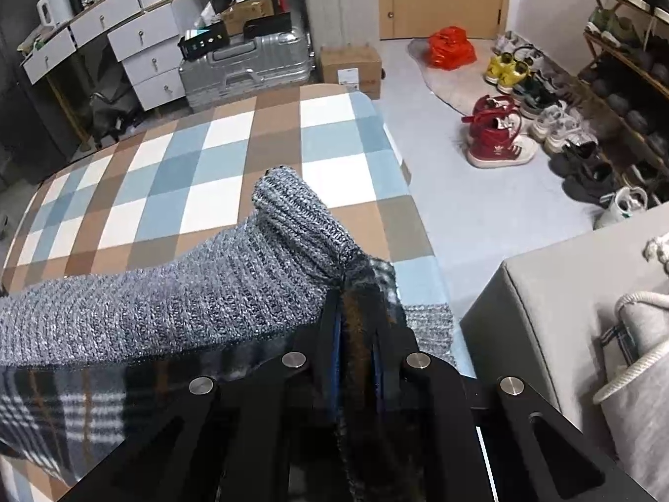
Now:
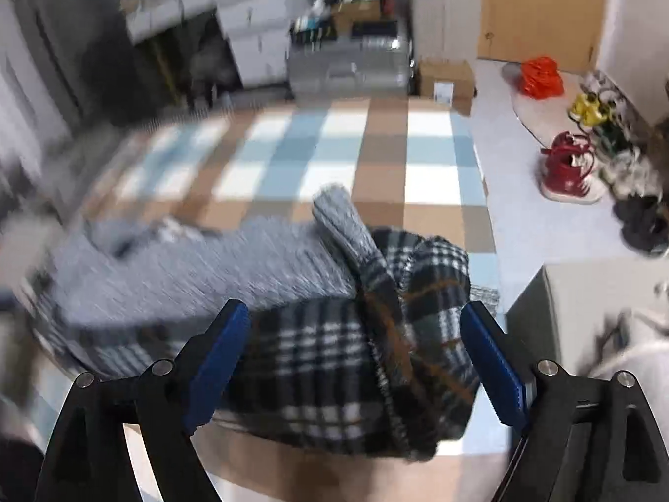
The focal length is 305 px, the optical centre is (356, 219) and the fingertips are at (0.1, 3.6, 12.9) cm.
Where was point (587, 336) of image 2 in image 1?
[580, 340]
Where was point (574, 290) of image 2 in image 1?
[550, 285]
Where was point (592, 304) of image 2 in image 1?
[576, 297]
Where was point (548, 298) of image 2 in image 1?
[517, 302]
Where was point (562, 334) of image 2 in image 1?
[546, 348]
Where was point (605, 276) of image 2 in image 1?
[582, 256]
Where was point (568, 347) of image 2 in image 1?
[558, 362]
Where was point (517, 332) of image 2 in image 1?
[483, 345]
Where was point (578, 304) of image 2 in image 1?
[559, 301]
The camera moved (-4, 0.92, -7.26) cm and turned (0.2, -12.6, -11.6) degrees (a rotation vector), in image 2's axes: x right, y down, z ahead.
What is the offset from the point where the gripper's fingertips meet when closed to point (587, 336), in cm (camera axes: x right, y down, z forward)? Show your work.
In image 1: (580, 340)
Lens distortion: too large to triangulate
Estimated depth ≈ 17.9 cm
Right of the camera ≈ 18.6 cm
Down from the camera ≈ 9.4 cm
Offset = (right, down, depth) - fingertips = (18.6, 9.4, 17.9) - (0.1, 3.6, 12.9) = (18.5, 5.8, 5.0) cm
Between the fingers? no
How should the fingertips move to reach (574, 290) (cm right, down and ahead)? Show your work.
In image 1: (550, 285)
Lens distortion: too large to triangulate
Estimated depth ≈ 20.6 cm
Right of the camera ≈ 18.6 cm
Down from the camera ≈ 6.0 cm
Offset = (right, down, depth) - fingertips = (18.6, 6.0, 20.6) - (0.1, 3.6, 12.9) = (18.5, 2.4, 7.7) cm
Between the fingers? no
